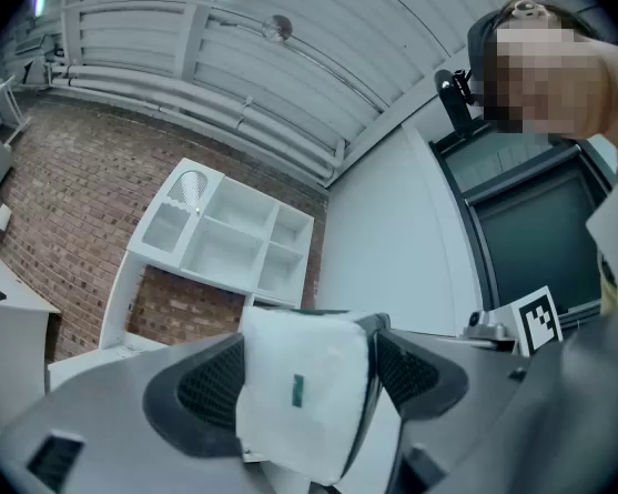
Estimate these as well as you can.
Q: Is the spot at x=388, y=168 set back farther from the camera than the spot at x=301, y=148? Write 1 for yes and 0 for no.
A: 0
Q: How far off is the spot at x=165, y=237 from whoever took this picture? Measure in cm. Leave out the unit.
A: 72
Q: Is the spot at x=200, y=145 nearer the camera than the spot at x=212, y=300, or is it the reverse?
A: spot at x=212, y=300
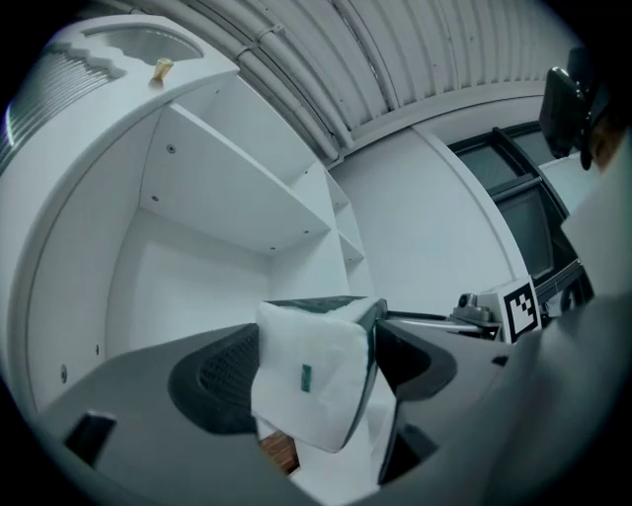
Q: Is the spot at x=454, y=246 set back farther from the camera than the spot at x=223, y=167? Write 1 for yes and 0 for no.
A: 1
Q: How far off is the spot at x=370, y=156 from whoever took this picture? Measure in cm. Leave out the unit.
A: 116
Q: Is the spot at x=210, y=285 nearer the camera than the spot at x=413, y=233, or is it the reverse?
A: spot at x=210, y=285
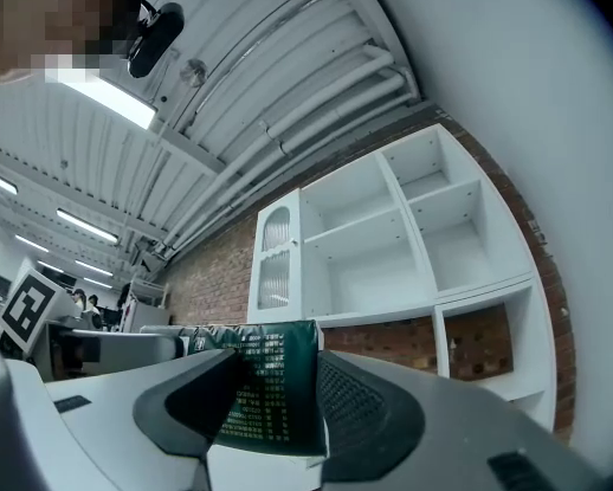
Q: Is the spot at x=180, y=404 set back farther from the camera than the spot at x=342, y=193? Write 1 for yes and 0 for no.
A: 0
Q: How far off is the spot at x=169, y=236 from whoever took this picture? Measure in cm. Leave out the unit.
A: 212
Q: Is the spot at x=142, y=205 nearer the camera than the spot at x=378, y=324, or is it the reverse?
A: spot at x=378, y=324
